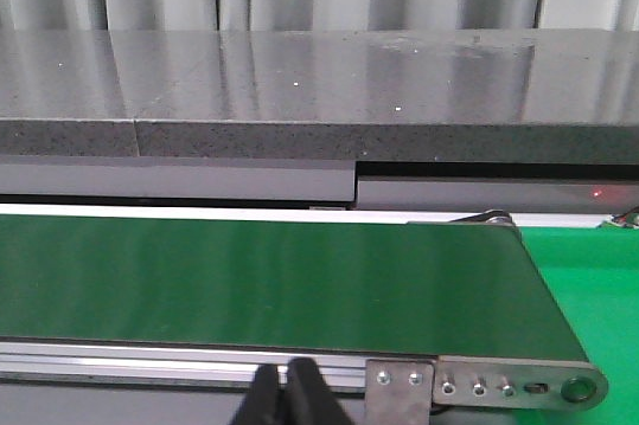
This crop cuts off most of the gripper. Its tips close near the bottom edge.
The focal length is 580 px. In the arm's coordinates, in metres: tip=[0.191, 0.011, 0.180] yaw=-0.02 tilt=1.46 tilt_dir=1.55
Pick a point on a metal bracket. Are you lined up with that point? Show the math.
Metal bracket: pixel (398, 385)
Where the gripper would land, going straight down: below the picture
Error right in the picture ~ 0.055 m
Error up in the picture ~ 0.144 m
Picture right, in the arm's axes = (cos(yaw), sin(yaw)) = (cos(-0.02), sin(-0.02)) = (1.000, -0.020)
Picture up, in the arm's axes = (-sin(yaw), cos(yaw)) = (0.020, 1.000)
Move = error right * picture right + error up * picture up = 0.055 * (1.000, -0.020) + 0.144 * (0.020, 1.000) = (0.058, 0.143) m
Target = tip + move = (0.191, 0.011) + (0.058, 0.143) = (0.249, 0.154) m
Length of the move = sqrt(0.058**2 + 0.143**2) = 0.154 m
Lined up (within 0.02 m)? 0.154 >= 0.02, so no
